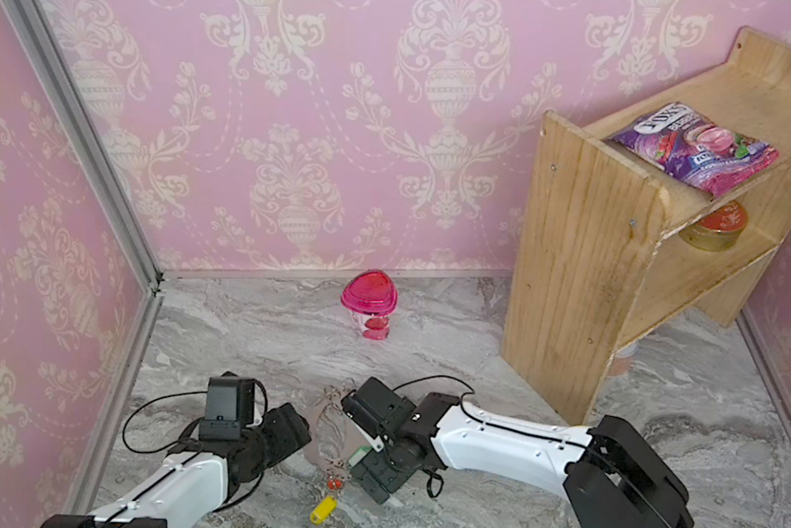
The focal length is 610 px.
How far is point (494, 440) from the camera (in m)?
0.627
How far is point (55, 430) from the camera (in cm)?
95.2
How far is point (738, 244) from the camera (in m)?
0.980
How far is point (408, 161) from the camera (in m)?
1.078
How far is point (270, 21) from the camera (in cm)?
89.3
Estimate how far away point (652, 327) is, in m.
0.880
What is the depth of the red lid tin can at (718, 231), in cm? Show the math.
Edges: (690, 247), (747, 215)
Actual size ~ 10.1 cm
Size in the image = sqrt((747 - 690)**2 + (247 - 215)**2) = 65 px
Distance = focal length * actual size / size in the image = 610 * 10.1 / 65 = 94.8 cm
